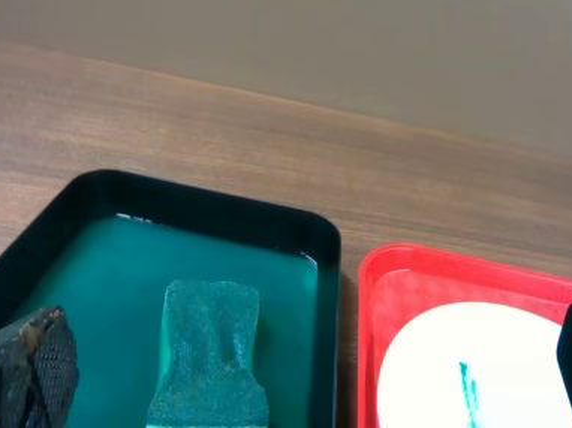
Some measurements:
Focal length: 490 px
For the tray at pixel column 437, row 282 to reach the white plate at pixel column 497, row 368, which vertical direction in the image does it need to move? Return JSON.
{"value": "down"}
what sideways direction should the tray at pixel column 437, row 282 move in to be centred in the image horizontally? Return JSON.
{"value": "left"}
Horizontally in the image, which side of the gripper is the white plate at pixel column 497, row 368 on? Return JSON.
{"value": "right"}
